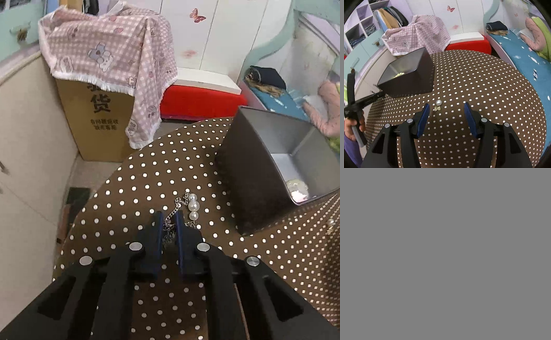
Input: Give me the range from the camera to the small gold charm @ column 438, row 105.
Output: About 14.9 cm.
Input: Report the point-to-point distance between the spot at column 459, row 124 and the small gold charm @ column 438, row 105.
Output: 5.4 cm
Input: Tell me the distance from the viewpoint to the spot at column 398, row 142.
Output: Roughly 12.0 cm from the viewpoint.
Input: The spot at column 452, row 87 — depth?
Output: I'd say 17.0 cm.
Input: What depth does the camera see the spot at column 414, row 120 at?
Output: The spot at column 414, row 120 sits about 7.8 cm away.
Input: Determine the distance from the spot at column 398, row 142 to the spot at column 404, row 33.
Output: Around 80.1 cm, point to point.
